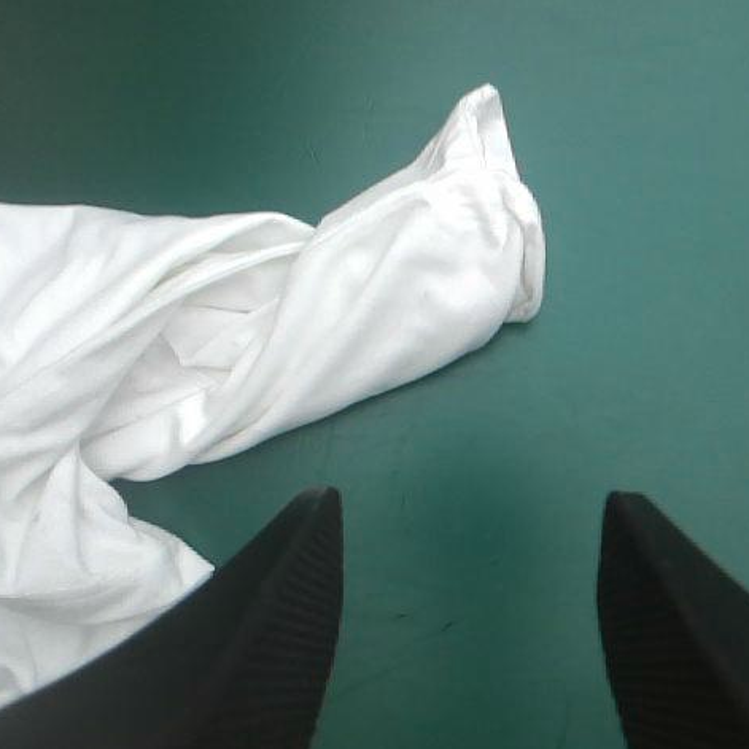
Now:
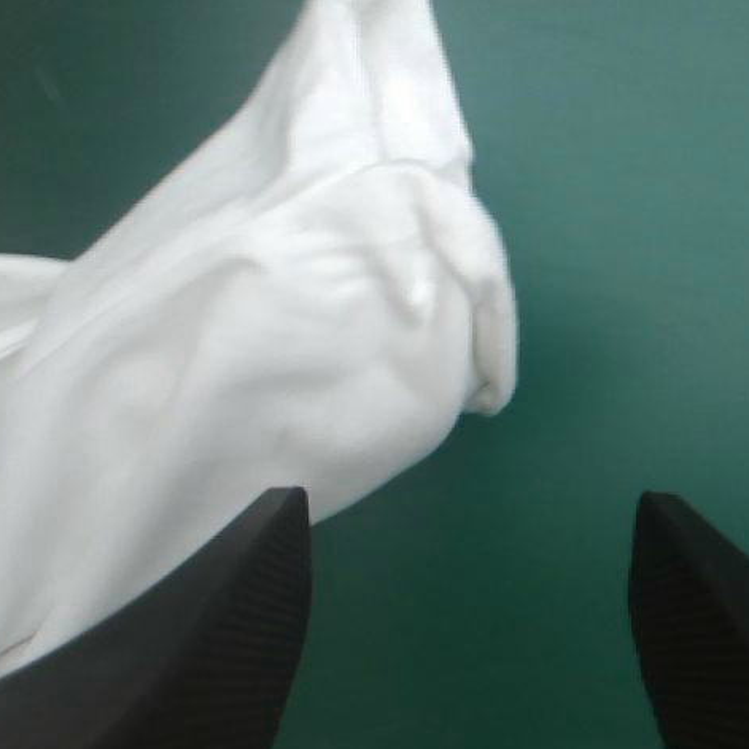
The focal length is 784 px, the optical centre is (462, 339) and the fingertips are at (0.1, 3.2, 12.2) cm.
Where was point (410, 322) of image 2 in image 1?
[494, 244]
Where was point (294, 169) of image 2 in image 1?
[446, 167]
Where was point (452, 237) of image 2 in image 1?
[516, 204]
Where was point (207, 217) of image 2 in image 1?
[405, 186]
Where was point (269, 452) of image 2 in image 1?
[416, 306]
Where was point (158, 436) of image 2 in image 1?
[362, 293]
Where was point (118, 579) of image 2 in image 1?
[322, 376]
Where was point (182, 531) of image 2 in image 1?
[364, 348]
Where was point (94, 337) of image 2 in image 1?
[343, 235]
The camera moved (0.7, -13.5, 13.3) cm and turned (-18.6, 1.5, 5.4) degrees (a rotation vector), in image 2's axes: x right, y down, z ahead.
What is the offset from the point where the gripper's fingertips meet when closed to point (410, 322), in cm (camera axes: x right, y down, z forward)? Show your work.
In image 1: (494, 244)
Lens distortion: small
With the camera's turn undone = (494, 244) rotated by (18.6, -1.5, -5.4) degrees = (453, -37)
Shift in y = -37 - 322 = -359 px
Pixels from centre = -37 - 339 = -376 px
Depth = (focal length · move down - pixels from centre · move ahead) / shift = (784 · (-13.5) - (-376) · 13.3) / (-359) = (-10584 - (-5000.8)) / (-359) = -5583.2 / (-359) = 15.6 cm
Right of the camera = (x - centre x) · depth / focal length = (410 - 462) · 15.6 / 784 = -1.0 cm
Down from the camera = (y - centre y) · depth / focal length = (322 - 339) · 15.6 / 784 = -0.3 cm
Offset = (right, down, depth) - fingertips = (-1.0, -0.3, 15.6) - (0.1, 3.2, 12.2) = (-1.1, -3.5, 3.4) cm
Is that point where the fingertips would close? no
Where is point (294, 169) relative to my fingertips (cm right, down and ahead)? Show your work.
In image 1: (446, 167)
Lens distortion: small
With the camera's turn undone = (446, 167) rotated by (18.6, -1.5, -5.4) degrees = (390, -128)
Shift in y = -128 - 169 = -297 px
Pixels from centre = -128 - 339 = -467 px
Depth = (focal length · move down - pixels from centre · move ahead) / shift = (784 · (-13.5) - (-467) · 13.3) / (-297) = (-10584 - (-6211.1)) / (-297) = -4372.9 / (-297) = 14.7 cm
Right of the camera = (x - centre x) · depth / focal length = (294 - 462) · 14.7 / 784 = -3.1 cm
Down from the camera = (y - centre y) · depth / focal length = (169 - 339) · 14.7 / 784 = -3.2 cm
Offset = (right, down, depth) - fingertips = (-3.1, -3.2, 14.7) - (0.1, 3.2, 12.2) = (-3.2, -6.4, 2.5) cm
Is that point where the fingertips would close? no
